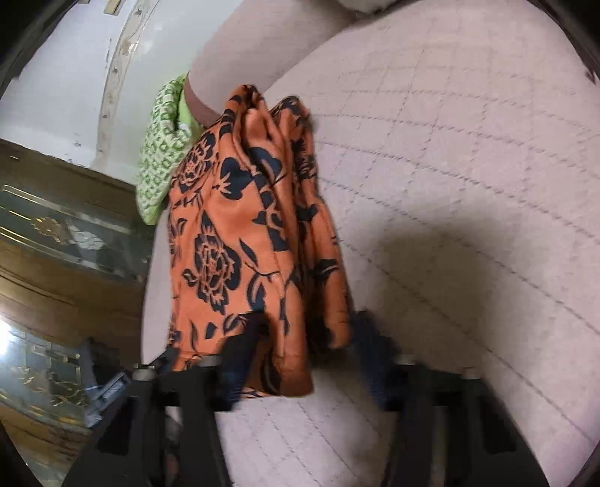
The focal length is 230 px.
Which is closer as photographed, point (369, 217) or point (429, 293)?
point (429, 293)

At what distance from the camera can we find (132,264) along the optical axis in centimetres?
98.8

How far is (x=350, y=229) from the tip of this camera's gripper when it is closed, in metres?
0.057

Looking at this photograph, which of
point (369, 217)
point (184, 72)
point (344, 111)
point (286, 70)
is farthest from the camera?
point (184, 72)

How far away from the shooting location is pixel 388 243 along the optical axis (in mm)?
115

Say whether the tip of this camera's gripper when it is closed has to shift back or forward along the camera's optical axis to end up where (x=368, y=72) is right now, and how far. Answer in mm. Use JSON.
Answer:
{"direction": "forward", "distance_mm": 31}

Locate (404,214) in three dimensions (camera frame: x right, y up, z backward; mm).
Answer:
(54, 19, -111)

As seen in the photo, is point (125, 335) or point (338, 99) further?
point (125, 335)

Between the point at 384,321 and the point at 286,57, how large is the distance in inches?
19.68

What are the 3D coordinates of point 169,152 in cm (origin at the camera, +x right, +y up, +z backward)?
(-36.8, 27.9, -54.0)

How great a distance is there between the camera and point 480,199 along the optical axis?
82 mm

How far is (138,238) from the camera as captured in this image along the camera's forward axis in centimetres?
102.1

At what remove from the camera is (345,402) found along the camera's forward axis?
108 mm

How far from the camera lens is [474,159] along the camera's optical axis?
0.085 metres

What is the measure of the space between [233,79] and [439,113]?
0.493 metres

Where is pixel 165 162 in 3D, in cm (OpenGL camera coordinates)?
(-39.4, 26.2, -56.6)

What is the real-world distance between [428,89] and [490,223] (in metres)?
0.099

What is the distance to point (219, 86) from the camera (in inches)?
16.71

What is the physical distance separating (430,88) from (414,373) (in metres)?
0.161

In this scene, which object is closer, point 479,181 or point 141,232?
point 479,181

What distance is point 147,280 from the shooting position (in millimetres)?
1024

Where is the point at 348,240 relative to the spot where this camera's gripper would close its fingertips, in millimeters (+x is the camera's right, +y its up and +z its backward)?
(27, 43, -4)

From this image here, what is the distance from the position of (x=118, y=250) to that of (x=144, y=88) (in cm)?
80.2

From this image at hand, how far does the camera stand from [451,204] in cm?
9.4

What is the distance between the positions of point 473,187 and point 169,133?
2.252 feet

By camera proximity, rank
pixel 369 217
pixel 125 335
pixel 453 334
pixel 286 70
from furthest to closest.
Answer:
pixel 125 335
pixel 286 70
pixel 369 217
pixel 453 334

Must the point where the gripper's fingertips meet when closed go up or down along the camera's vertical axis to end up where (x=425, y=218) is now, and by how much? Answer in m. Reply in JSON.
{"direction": "up", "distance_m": 0.052}
